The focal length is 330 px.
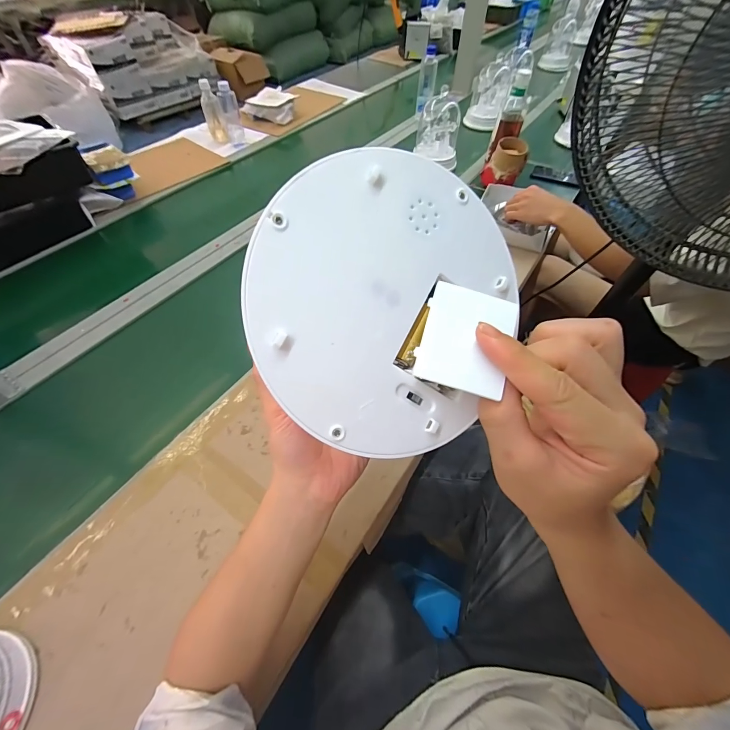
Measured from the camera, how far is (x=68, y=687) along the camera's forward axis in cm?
36.2

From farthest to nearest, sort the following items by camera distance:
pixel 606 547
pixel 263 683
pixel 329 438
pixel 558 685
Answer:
pixel 558 685, pixel 263 683, pixel 606 547, pixel 329 438

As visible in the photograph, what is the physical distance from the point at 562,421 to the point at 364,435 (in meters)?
0.097

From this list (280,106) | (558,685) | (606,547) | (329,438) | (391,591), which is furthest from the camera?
(280,106)

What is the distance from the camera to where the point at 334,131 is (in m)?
2.083

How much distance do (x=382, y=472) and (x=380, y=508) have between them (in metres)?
0.051

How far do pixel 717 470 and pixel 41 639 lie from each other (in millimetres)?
1894

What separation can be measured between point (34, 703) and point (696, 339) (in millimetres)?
1358

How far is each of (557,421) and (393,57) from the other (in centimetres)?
255.7

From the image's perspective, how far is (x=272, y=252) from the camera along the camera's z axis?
0.150 metres

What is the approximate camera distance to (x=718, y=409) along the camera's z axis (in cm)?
129.2

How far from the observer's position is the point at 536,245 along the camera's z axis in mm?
843

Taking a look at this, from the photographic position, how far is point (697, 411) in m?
1.369

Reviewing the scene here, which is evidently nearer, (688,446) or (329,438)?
(329,438)

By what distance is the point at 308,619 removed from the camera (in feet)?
1.304

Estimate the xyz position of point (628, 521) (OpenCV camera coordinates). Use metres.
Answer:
(0.965, 0.576, 1.196)

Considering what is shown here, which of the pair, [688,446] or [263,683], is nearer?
[263,683]

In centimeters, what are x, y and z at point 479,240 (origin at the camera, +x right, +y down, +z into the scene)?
(6.6, -7.1, 19.3)

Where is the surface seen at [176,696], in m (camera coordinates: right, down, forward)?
(-0.159, 0.281, 0.275)

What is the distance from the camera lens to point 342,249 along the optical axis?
0.164m

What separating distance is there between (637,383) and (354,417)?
4.182ft

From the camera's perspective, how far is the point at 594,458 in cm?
16.0

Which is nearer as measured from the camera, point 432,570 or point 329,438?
point 329,438
